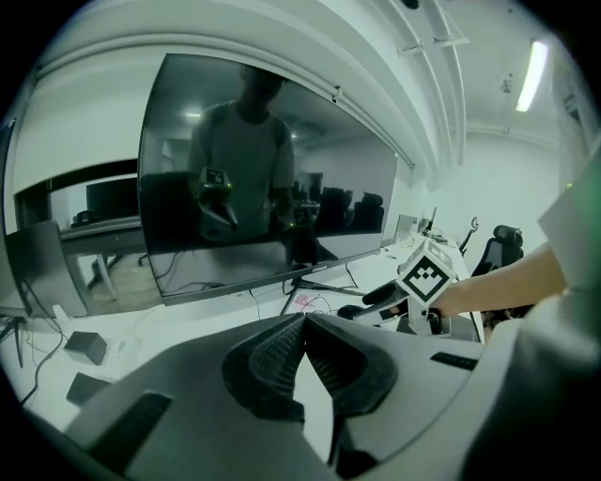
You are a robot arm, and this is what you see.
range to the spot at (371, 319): 231 mm
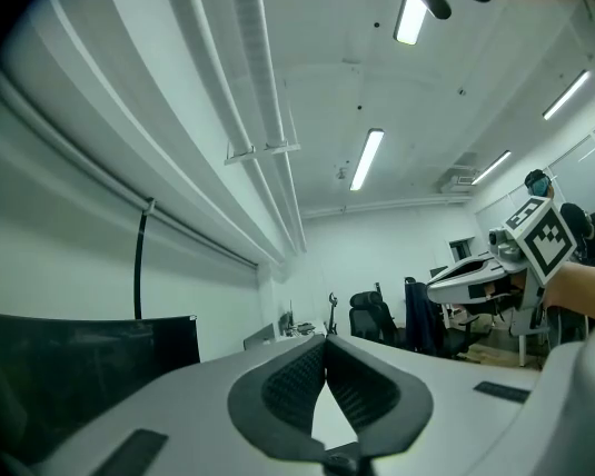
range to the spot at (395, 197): 3506 mm
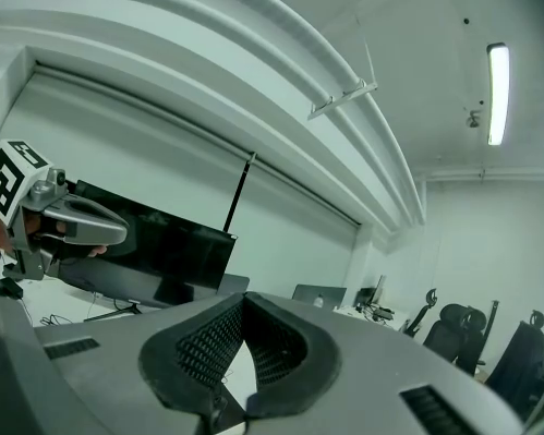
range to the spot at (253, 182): 1209 mm
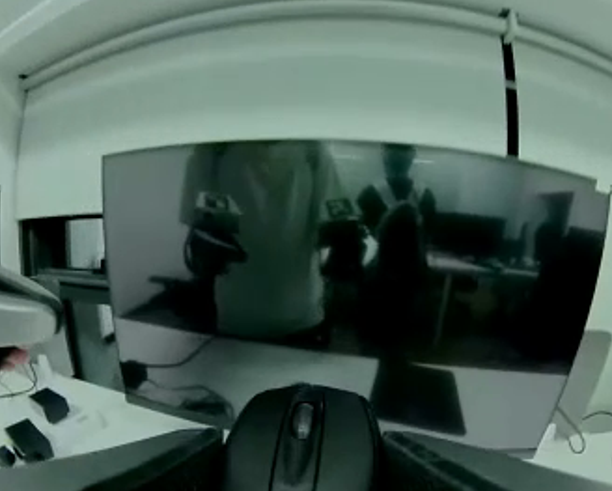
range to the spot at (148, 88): 813 mm
